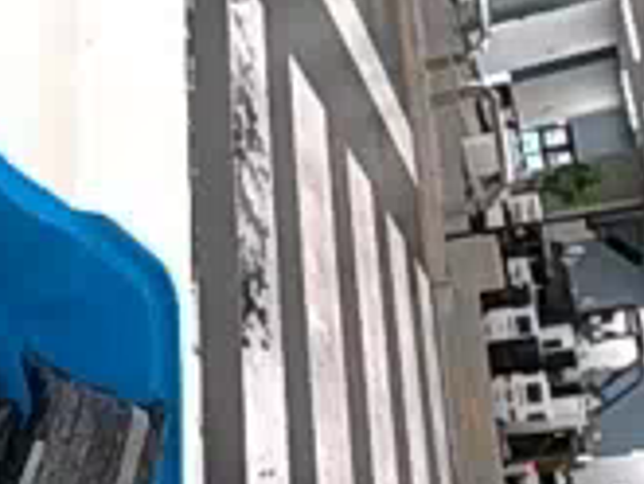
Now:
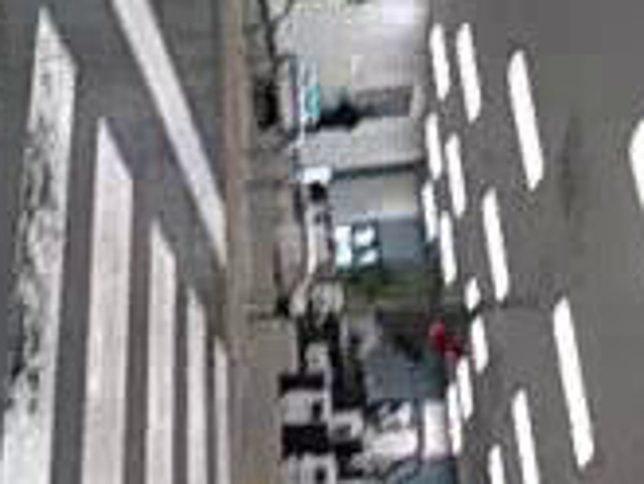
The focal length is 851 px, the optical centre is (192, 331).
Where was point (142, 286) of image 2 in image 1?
[345, 217]
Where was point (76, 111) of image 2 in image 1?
[267, 45]
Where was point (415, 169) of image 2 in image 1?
[610, 57]
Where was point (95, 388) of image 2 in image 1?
[315, 321]
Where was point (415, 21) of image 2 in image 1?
out of view
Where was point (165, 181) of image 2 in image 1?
[353, 104]
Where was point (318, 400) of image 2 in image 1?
[523, 315]
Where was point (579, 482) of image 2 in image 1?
out of view
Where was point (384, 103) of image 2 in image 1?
out of view
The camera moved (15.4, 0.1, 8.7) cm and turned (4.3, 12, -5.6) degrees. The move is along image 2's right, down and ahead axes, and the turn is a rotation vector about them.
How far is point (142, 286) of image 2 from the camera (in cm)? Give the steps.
Match in image 1: (345, 217)
Lens distortion: small
With the camera's turn undone = (345, 217) rotated by (-4.3, -12, 5.6) degrees = (172, 289)
Shift in x = 172 - 142 = 30 px
Pixels from centre = 172 - 192 = -20 px
Depth = (focal length × move right - pixels from centre × move ahead) / shift = (851 × 15.4 - (-20) × 8.7) / 30 = (13105.4 - (-174)) / 30 = 13279.4 / 30 = 442.6 cm
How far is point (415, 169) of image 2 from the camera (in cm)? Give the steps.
Match in image 1: (610, 57)
Lens distortion: small
With the camera's turn undone = (610, 57) rotated by (-4.3, -12, 5.6) degrees = (420, 174)
Shift in x = 420 - 415 = 5 px, too small to triangulate
Estimated depth ≈ 1010.4 cm
